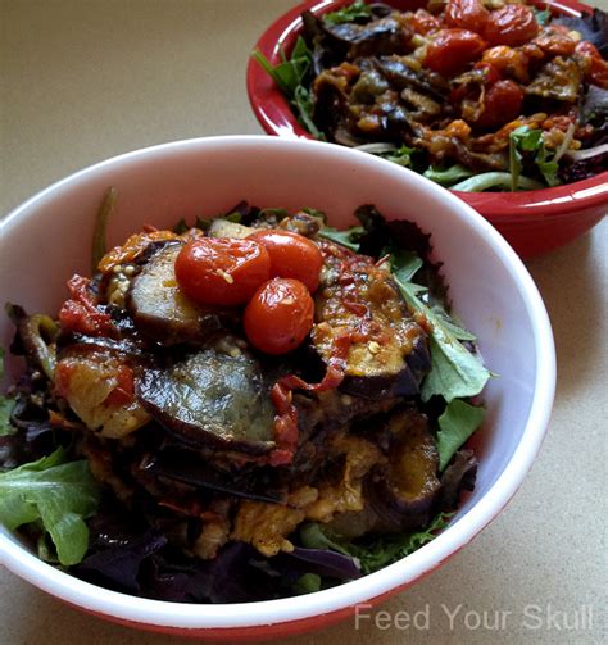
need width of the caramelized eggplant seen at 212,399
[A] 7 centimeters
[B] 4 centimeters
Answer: B
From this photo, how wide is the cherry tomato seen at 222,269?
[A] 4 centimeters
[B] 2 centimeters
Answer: B
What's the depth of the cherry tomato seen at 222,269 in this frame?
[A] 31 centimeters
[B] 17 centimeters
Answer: A
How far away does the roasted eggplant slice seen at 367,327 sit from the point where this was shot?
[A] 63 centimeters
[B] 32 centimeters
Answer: B
